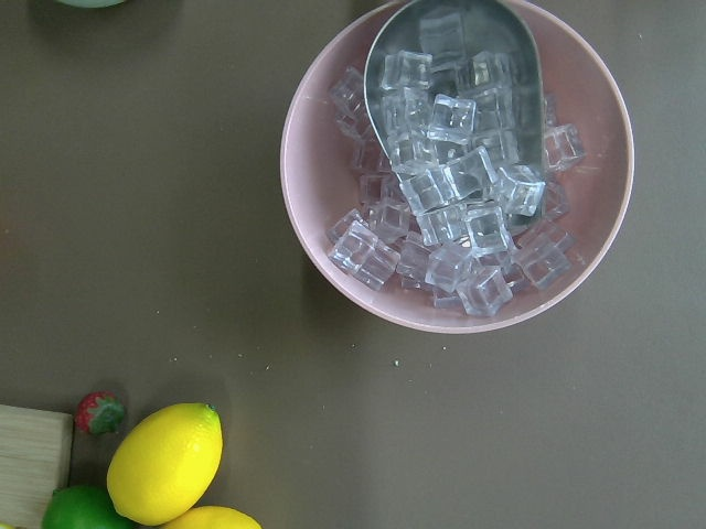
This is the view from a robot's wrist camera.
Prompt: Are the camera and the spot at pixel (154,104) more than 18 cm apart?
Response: yep

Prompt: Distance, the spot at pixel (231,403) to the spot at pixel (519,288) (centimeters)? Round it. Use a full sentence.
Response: The spot at pixel (519,288) lies at a distance from the spot at pixel (231,403) of about 23 cm.

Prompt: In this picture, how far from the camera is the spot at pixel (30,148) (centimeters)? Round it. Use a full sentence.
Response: The z-distance from the camera to the spot at pixel (30,148) is 42 cm.

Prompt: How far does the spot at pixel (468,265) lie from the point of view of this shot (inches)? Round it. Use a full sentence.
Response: The distance from the camera to the spot at pixel (468,265) is 12 in.

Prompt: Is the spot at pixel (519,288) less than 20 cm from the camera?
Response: nope

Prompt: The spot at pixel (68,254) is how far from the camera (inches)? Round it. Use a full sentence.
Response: Seen from the camera, the spot at pixel (68,254) lies at a depth of 16 in.

